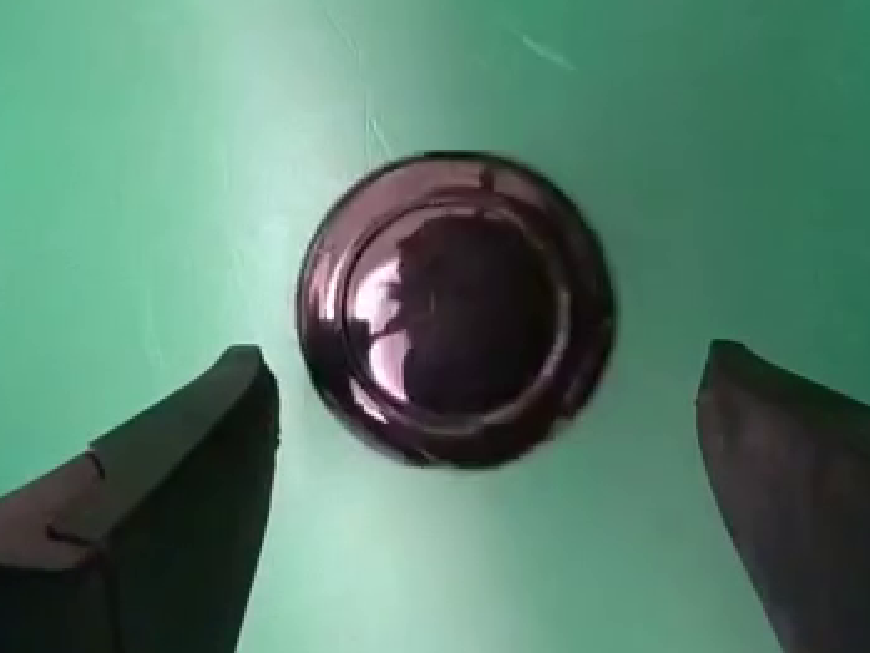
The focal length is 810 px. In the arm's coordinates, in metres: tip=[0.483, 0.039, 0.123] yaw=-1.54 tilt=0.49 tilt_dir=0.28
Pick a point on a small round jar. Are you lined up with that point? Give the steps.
Small round jar: pixel (457, 307)
Where the gripper would land: (486, 387)
Offset right in the picture ≈ -0.004 m
Offset up in the picture ≈ 0.010 m
Picture right, in the arm's axes = (cos(yaw), sin(yaw)) = (cos(-1.54), sin(-1.54)) = (0.031, -1.000)
Picture up, in the arm's axes = (-sin(yaw), cos(yaw)) = (1.000, 0.031)
Move = offset right * picture right + offset up * picture up = -0.004 * (0.031, -1.000) + 0.010 * (1.000, 0.031) = (0.010, 0.004) m
Goal = tip + move = (0.483, 0.039) + (0.010, 0.004) = (0.493, 0.043) m
Distance to move = sqrt(0.010^2 + 0.004^2) = 0.011 m
Lined up (within 0.02 m)? 0.011 < 0.02, so yes
